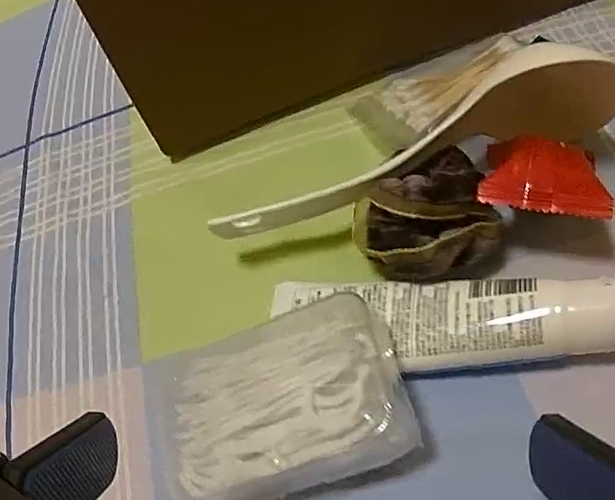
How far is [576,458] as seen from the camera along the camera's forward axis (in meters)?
0.109

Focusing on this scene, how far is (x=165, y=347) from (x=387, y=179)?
11.9 cm

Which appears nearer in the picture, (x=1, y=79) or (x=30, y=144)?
(x=30, y=144)

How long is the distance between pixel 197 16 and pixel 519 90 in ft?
0.469

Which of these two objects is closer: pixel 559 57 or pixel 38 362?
pixel 559 57

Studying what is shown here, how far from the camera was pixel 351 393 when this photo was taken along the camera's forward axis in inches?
7.91

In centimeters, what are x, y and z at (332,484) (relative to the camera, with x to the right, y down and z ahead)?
(0.9, 8.5, 22.1)

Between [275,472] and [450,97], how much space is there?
0.180 metres

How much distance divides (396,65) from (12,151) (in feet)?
0.797

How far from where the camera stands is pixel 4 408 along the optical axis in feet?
0.887

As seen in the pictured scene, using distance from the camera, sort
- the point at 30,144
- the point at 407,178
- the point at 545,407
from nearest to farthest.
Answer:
the point at 545,407
the point at 407,178
the point at 30,144

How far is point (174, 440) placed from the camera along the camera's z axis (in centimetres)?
22.1

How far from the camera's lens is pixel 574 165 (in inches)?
9.16

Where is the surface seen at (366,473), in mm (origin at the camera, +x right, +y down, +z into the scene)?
(21, 81, 221)

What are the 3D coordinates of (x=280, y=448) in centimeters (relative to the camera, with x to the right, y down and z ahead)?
(-0.9, 6.5, 20.3)

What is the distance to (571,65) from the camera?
0.732 ft

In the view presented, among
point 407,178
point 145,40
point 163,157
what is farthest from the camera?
point 163,157

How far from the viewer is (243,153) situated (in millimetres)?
324

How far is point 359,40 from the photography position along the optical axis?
12.18 inches

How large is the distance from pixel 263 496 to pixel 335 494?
0.028 metres

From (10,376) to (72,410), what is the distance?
4.5 centimetres

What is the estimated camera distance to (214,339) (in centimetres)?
26.7
